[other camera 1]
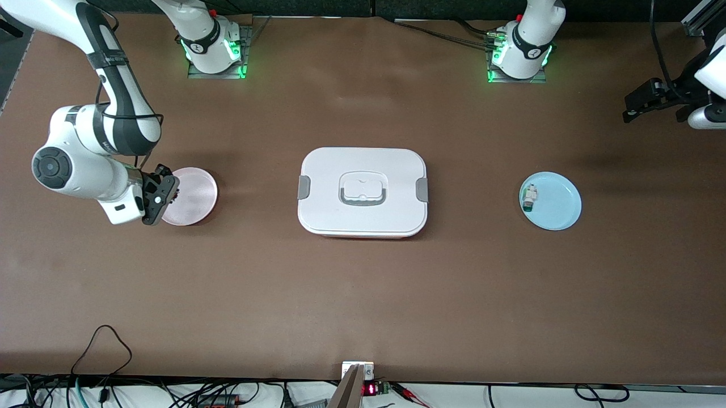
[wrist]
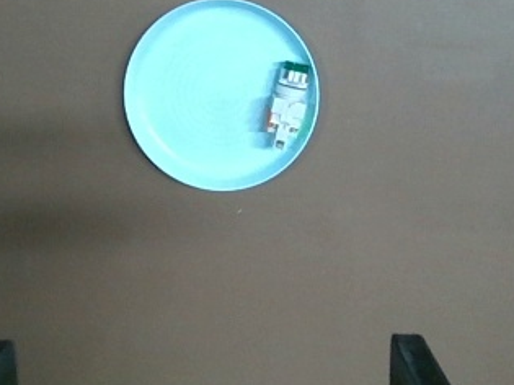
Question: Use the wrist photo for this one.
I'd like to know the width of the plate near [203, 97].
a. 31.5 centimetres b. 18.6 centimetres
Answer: b. 18.6 centimetres

